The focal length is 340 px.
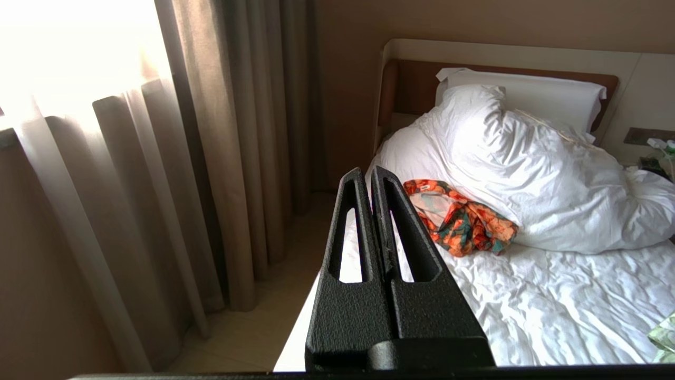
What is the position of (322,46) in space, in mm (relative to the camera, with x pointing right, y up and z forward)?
(-90, 886, 2019)

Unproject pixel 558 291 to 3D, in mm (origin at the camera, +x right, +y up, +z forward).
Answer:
(661, -288, 1002)

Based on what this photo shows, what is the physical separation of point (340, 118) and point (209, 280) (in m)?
1.308

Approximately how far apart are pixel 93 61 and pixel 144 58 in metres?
0.154

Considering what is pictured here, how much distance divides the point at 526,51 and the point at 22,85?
2.013m

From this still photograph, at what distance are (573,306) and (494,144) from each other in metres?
0.565

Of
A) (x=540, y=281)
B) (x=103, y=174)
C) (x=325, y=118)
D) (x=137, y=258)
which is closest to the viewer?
(x=103, y=174)

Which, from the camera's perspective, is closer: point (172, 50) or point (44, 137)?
point (44, 137)

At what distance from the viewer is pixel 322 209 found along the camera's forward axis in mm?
2396

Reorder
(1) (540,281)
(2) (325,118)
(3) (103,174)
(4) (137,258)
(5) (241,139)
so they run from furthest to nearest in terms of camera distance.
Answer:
(2) (325,118), (5) (241,139), (1) (540,281), (4) (137,258), (3) (103,174)

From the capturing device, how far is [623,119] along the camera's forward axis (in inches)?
71.61

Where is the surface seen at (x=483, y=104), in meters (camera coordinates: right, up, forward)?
(0.561, 0.346, 1.292)

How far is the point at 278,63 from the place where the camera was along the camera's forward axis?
58.43 inches

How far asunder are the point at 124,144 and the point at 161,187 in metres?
0.132

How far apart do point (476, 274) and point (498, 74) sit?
3.660ft

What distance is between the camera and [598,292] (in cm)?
99.7

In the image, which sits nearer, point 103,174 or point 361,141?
point 103,174

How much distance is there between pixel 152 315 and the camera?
1.040 meters

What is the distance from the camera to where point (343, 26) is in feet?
6.352

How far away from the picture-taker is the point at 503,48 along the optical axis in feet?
5.802

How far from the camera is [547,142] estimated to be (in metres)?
1.182

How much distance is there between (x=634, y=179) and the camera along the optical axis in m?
1.349

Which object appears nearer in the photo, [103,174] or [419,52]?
[103,174]
